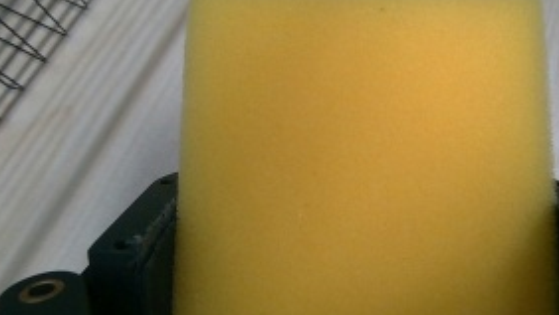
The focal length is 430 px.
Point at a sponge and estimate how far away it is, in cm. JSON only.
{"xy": [361, 187], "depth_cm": 7.2}
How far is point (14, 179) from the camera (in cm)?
15.4
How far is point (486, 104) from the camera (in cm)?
7.5
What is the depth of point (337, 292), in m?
0.07
